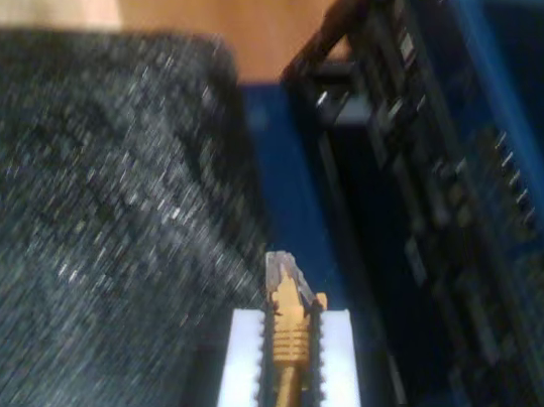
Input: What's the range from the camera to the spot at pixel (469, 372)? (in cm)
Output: 47.9
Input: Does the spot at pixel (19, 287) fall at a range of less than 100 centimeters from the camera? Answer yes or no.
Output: Yes.
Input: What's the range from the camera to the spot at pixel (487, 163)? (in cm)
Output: 44.1
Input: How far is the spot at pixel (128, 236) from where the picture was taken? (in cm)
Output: 51.9
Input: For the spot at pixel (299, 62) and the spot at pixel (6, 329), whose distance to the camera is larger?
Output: spot at pixel (299, 62)
